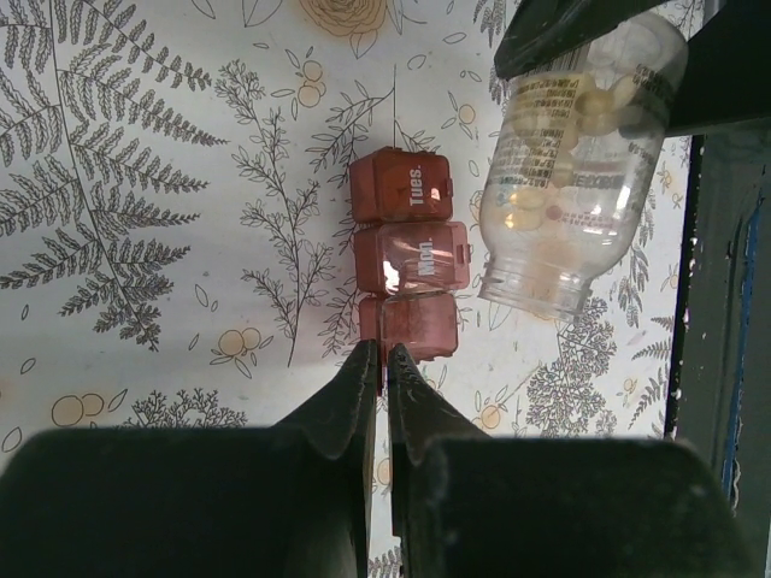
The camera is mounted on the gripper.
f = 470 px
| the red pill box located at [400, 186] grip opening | 1.1 inches |
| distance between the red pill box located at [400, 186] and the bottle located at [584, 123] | 2.7 inches |
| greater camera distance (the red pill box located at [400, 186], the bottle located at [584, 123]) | the red pill box |
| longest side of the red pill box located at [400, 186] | 1.6 inches |
